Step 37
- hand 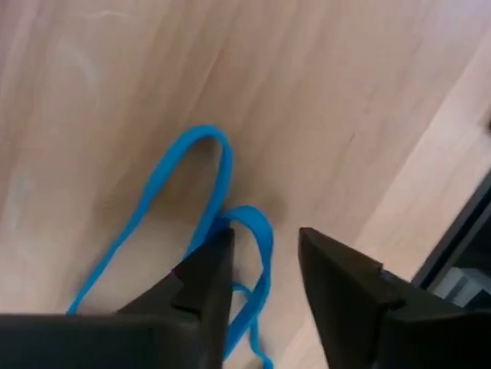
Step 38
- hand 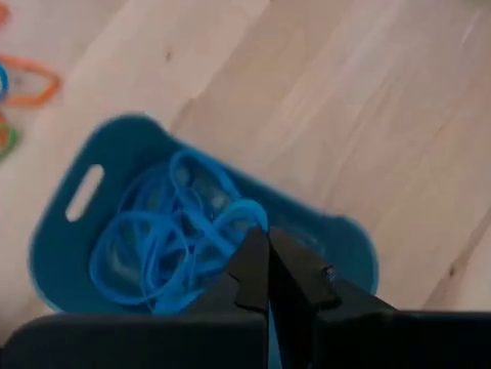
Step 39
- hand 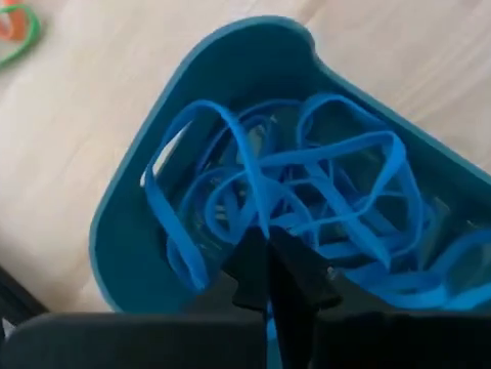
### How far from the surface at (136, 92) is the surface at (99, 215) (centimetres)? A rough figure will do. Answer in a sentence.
Measured in 3D, the distance from the surface at (99, 215) to the surface at (136, 92) is 8 cm.

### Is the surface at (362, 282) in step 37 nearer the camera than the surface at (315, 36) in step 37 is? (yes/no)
yes

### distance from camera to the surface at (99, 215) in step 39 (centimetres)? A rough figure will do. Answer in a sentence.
The surface at (99, 215) in step 39 appears at a camera distance of 10 cm.

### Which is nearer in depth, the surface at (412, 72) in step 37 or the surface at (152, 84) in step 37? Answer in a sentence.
Between the surface at (412, 72) in step 37 and the surface at (152, 84) in step 37, the one closer to the camera is the surface at (152, 84) in step 37.

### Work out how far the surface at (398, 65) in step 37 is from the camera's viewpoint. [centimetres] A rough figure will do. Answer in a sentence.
The surface at (398, 65) in step 37 lies at roughly 11 cm from the camera.

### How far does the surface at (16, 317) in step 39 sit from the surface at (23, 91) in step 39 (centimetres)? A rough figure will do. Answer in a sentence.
The estimated distance from the surface at (16, 317) in step 39 to the surface at (23, 91) in step 39 is 11 cm.

